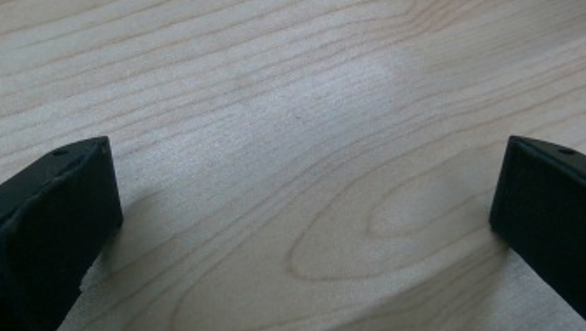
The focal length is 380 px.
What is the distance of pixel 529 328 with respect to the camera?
8.9cm

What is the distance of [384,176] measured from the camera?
10.1cm

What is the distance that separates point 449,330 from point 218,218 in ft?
0.196

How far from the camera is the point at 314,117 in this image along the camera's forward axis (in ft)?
0.348

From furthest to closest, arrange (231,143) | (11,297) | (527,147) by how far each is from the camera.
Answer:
(231,143), (527,147), (11,297)

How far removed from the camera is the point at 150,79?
108 millimetres

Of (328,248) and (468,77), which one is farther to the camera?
(468,77)

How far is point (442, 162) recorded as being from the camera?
0.338ft

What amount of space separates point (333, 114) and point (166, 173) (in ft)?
0.159

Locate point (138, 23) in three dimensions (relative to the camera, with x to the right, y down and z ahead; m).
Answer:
(-0.048, -0.044, 0.115)

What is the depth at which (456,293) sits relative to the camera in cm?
9.1

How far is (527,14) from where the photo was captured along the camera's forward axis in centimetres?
12.4

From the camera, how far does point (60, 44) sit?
0.111m

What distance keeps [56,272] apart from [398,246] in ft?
0.240

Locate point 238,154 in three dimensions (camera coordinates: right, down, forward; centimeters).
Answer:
(-1.5, -0.3, 10.1)

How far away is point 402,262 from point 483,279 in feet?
0.065

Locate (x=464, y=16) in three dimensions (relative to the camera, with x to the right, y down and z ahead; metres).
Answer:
(0.055, -0.048, 0.122)

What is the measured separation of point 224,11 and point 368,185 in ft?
0.233

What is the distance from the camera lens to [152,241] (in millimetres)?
91

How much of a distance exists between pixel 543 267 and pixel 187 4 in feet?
0.385

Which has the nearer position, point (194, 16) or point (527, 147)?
point (527, 147)

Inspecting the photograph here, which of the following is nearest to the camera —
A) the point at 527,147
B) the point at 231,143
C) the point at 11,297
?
the point at 11,297

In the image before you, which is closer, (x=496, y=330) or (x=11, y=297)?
(x=11, y=297)
